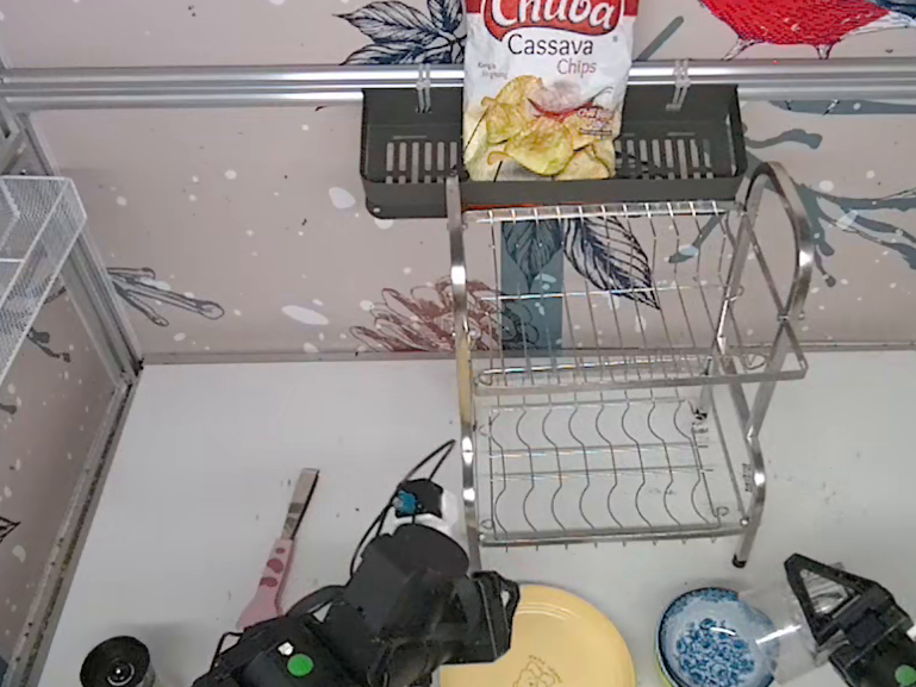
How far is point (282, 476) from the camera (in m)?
1.10
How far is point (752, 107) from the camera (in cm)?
100.5
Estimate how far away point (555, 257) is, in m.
1.17
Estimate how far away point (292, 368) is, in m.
1.24
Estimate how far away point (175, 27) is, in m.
0.91
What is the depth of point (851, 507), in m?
1.07
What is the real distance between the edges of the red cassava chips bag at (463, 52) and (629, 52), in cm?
16.6
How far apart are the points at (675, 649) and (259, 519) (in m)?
0.52
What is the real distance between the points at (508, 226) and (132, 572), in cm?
63.2
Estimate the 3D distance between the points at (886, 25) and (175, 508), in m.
0.98
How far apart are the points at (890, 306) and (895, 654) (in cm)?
69.5
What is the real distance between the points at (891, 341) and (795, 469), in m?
0.34
